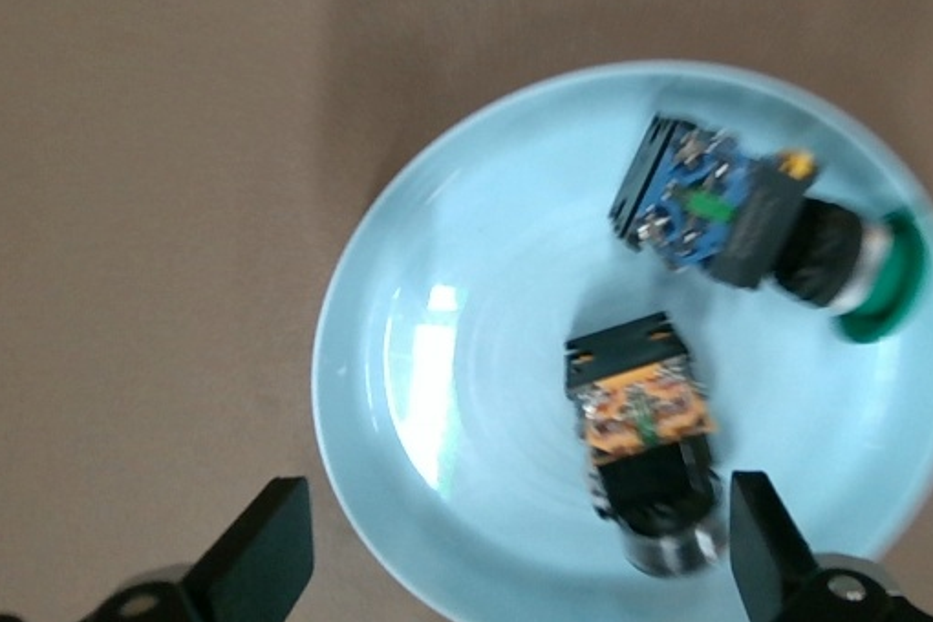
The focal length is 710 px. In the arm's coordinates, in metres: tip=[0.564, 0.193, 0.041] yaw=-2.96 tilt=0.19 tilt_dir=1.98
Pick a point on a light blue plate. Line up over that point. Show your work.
Light blue plate: pixel (454, 377)
Where the gripper would land: (527, 375)
Gap right in the image ≈ -0.022 m
Gap up in the image ≈ 0.001 m
Image right, in the arm's axes = (cos(yaw), sin(yaw)) = (cos(-2.96), sin(-2.96)) = (-0.984, -0.181)
Image up, in the arm's axes = (-sin(yaw), cos(yaw)) = (0.181, -0.984)
Move = gap right × image right + gap up × image up = -0.022 × (-0.984, -0.181) + 0.001 × (0.181, -0.984) = (0.022, 0.003) m
Goal = tip + move = (0.564, 0.193) + (0.022, 0.003) = (0.586, 0.196) m
Length of the move = √(0.022² + 0.003²) = 0.022 m
Lined up before the move (within 0.02 m)? 0.022 ≥ 0.02, so no
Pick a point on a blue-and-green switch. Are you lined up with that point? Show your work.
Blue-and-green switch: pixel (747, 216)
Where the gripper would land: (527, 375)
Gap right in the image ≈ 0.056 m
Gap up in the image ≈ 0.058 m
Image right, in the arm's axes = (cos(yaw), sin(yaw)) = (cos(-2.96), sin(-2.96)) = (-0.984, -0.181)
Image up, in the arm's axes = (-sin(yaw), cos(yaw)) = (0.181, -0.984)
Move = gap right × image right + gap up × image up = 0.056 × (-0.984, -0.181) + 0.058 × (0.181, -0.984) = (-0.045, -0.067) m
Goal = tip + move = (0.564, 0.193) + (-0.045, -0.067) = (0.519, 0.126) m
Length of the move = √((-0.045)² + (-0.067)²) = 0.081 m
Lined up (within 0.02 m)? 0.081 ≥ 0.02, so no
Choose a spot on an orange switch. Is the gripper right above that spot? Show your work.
Orange switch: pixel (644, 436)
Where the gripper would land: (527, 375)
Gap right in the image ≈ 0.032 m
Gap up in the image ≈ -0.007 m
Image right, in the arm's axes = (cos(yaw), sin(yaw)) = (cos(-2.96), sin(-2.96)) = (-0.984, -0.181)
Image up, in the arm's axes = (-sin(yaw), cos(yaw)) = (0.181, -0.984)
Move = gap right × image right + gap up × image up = 0.032 × (-0.984, -0.181) + (-0.007) × (0.181, -0.984) = (-0.033, 0.001) m
Goal = tip + move = (0.564, 0.193) + (-0.033, 0.001) = (0.531, 0.194) m
Length of the move = √((-0.033)² + 0.001²) = 0.033 m
Lined up (within 0.02 m)? 0.033 ≥ 0.02, so no
